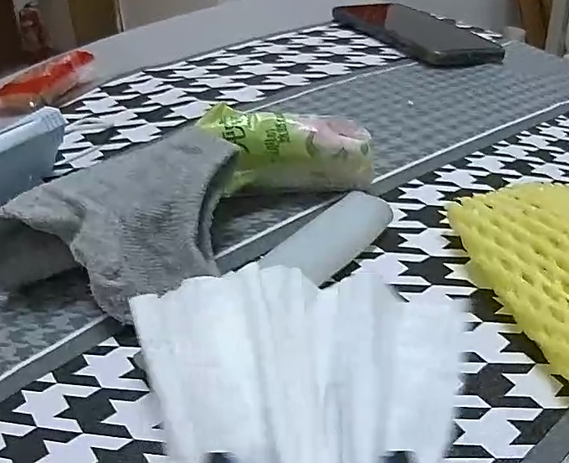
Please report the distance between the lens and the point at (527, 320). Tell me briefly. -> Maybe 15.1 cm.
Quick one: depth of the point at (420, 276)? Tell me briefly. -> 18.0 cm or so.
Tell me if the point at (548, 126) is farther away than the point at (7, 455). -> yes
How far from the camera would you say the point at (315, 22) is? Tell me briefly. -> It's 46.9 cm away.
